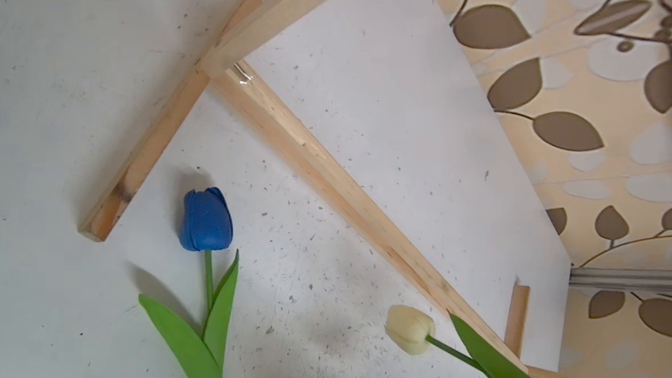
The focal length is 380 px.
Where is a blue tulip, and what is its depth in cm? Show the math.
Pixel: (206, 219)
Edge pixels: (205, 189), (207, 250)
Span in the image = √((207 - 205)² + (250 - 189)²) = 61 px
True span ≈ 4.0 cm
Depth = focal length × true span / span in the image = 380 × 4.0 / 61 = 24.9 cm
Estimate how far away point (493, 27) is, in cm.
53.9
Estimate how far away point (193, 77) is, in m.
0.254
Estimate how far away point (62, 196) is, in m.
0.221
